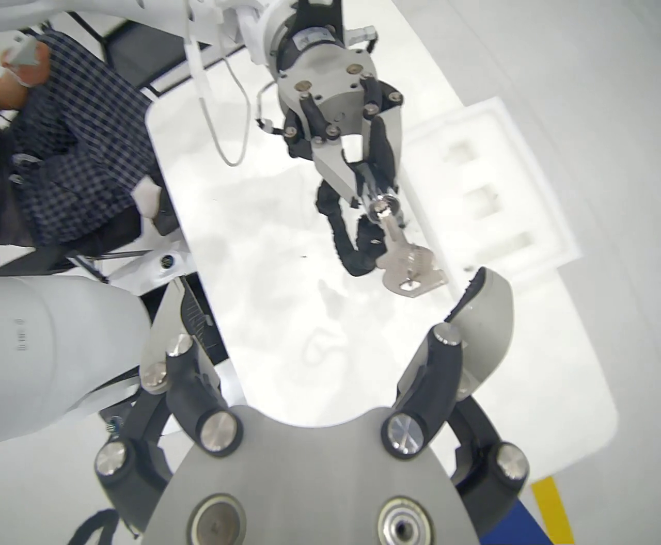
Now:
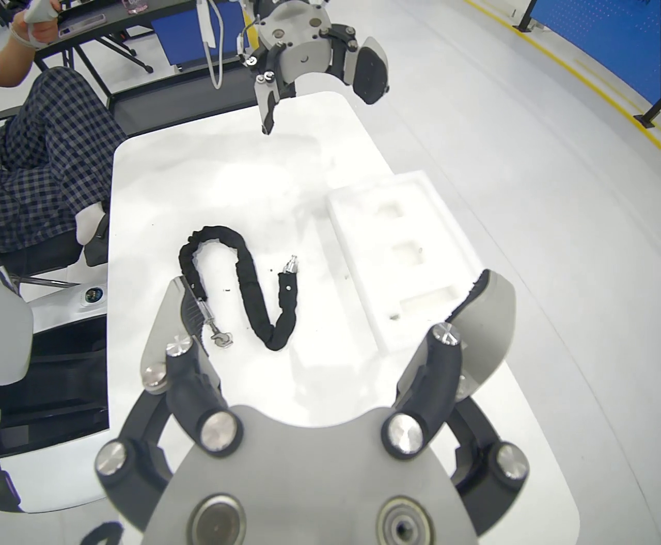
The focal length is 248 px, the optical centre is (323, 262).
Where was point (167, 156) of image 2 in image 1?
[202, 116]
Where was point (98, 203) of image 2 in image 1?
[146, 176]
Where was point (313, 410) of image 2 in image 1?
[399, 348]
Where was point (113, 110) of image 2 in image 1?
[110, 57]
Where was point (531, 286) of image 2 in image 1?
[588, 194]
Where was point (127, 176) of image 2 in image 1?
[170, 147]
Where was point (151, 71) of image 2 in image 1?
out of view
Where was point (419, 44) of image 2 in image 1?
out of view
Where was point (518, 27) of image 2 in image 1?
out of view
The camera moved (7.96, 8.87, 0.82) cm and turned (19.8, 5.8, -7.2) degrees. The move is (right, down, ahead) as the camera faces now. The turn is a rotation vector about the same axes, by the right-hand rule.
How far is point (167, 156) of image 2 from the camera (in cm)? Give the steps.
In image 1: (202, 116)
Lens distortion: small
With the camera's turn undone = (202, 116) rotated by (-19.8, -5.8, 7.2) degrees = (201, 197)
Parallax in y = 197 - 156 = 41 px
Pixels from centre = 197 - 262 = -65 px
Depth = (focal length * move down - pixels from centre * move ahead) / parallax = (248 * 8.87 - (-65) * 0.82) / 41 = (2199.76 - (-53.3)) / 41 = 2253.06 / 41 = 55.0 cm
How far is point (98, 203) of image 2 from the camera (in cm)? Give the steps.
In image 1: (146, 176)
Lens distortion: too large to triangulate
Depth by eye ≈ 61.4 cm
